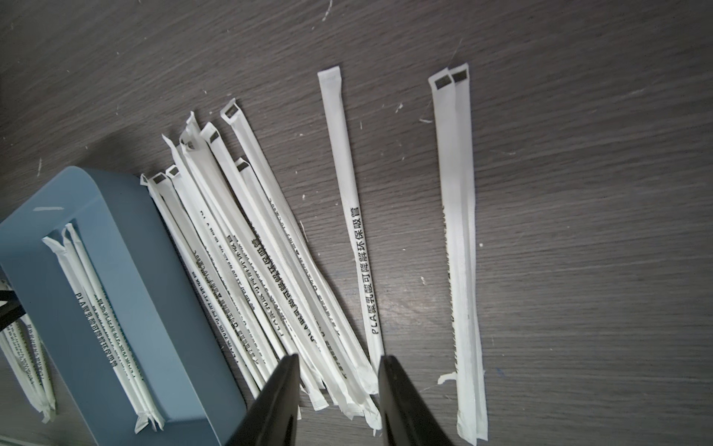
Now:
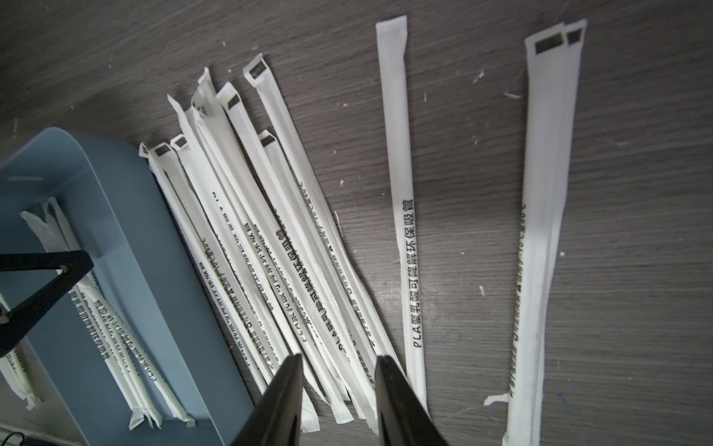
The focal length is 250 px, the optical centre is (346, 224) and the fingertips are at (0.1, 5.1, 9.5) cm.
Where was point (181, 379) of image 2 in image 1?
[180, 381]
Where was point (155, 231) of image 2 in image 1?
[154, 246]
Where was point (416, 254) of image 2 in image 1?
[366, 253]
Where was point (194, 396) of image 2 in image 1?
[191, 397]
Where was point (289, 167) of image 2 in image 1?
[261, 186]
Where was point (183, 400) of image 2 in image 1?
[182, 402]
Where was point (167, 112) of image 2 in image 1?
[162, 148]
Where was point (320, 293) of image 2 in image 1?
[291, 291]
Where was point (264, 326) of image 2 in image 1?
[248, 325]
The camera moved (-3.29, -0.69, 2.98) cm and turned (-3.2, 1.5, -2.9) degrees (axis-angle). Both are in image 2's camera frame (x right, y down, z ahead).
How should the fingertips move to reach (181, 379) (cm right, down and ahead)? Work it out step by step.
Match in image 1: (180, 381)
Lens distortion: small
Corrected for the turn = (180, 381) rotated by (3.2, -1.5, 2.9) degrees = (169, 356)
Parallax in y = 356 - 379 = -23 px
Pixels from centre = 356 - 224 = 132 px
Depth = (focal length * move down - pixels from centre * move ahead) / parallax = (250 * (-0.69) - 132 * 2.98) / (-23) = (-172.5 - 393.36) / (-23) = -565.86 / (-23) = 24.6 cm
Right of the camera: about -16.3 cm
Down from the camera: about 14.3 cm
Offset = (right, down, depth) - fingertips = (-16.3, 14.3, 24.6) - (0.1, 5.1, 9.5) = (-16.4, 9.2, 15.1) cm
Between the fingers? no
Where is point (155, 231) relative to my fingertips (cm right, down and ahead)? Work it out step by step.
Match in image 1: (154, 246)
Lens distortion: small
Corrected for the turn = (154, 246) rotated by (3.2, -1.5, 2.9) degrees = (143, 222)
Parallax in x = 143 - 155 = -12 px
Pixels from centre = 143 - 346 = -203 px
Depth = (focal length * move right - pixels from centre * move ahead) / parallax = (250 * (-3.29) - (-203) * 2.98) / (-12) = (-822.5 - (-604.94)) / (-12) = -217.56 / (-12) = 18.1 cm
Right of the camera = (x - centre x) * depth / focal length = (155 - 346) * 18.1 / 250 = -13.8 cm
Down from the camera = (y - centre y) * depth / focal length = (231 - 224) * 18.1 / 250 = 0.5 cm
Offset = (right, down, depth) - fingertips = (-13.8, 0.5, 18.1) - (0.1, 5.1, 9.5) = (-13.9, -4.6, 8.6) cm
Between the fingers? no
